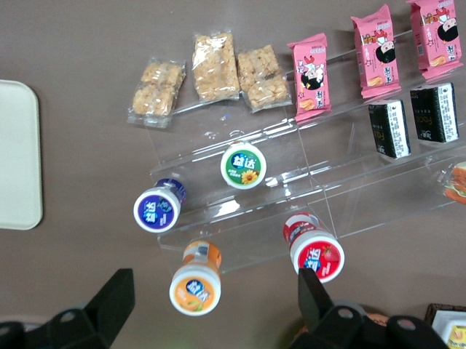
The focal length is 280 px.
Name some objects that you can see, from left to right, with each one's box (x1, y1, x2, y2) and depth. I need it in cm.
white plastic tray: [0, 80, 42, 230], 51.2 cm
clear acrylic display stand: [148, 32, 466, 273], 51.0 cm
orange gum bottle: [170, 241, 221, 316], 29.8 cm
pink snack packet: [288, 33, 331, 121], 42.3 cm
pink snack packet: [351, 4, 400, 98], 40.6 cm
black small box: [368, 100, 411, 159], 35.5 cm
pink snack packet: [407, 0, 462, 79], 40.6 cm
black small box: [411, 83, 459, 143], 35.6 cm

